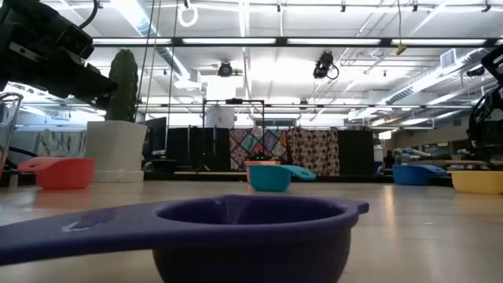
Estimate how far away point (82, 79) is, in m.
0.361
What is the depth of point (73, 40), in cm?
39.8
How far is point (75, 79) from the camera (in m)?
0.361
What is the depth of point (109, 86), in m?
0.368
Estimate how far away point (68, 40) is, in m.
0.392
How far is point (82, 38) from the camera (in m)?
0.409
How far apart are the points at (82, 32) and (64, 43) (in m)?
0.032
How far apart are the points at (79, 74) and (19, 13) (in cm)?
15.2
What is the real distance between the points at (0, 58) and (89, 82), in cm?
9.2
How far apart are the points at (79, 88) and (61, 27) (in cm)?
9.7
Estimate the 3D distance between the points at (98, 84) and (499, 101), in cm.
76.0
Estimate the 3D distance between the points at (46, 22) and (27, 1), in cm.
3.4
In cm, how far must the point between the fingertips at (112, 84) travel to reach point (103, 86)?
1.4
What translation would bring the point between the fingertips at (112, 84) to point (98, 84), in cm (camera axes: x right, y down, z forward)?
-1.4, 0.3, -1.2
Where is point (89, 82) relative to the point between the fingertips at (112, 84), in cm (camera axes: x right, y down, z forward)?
-2.5, 0.1, -1.3
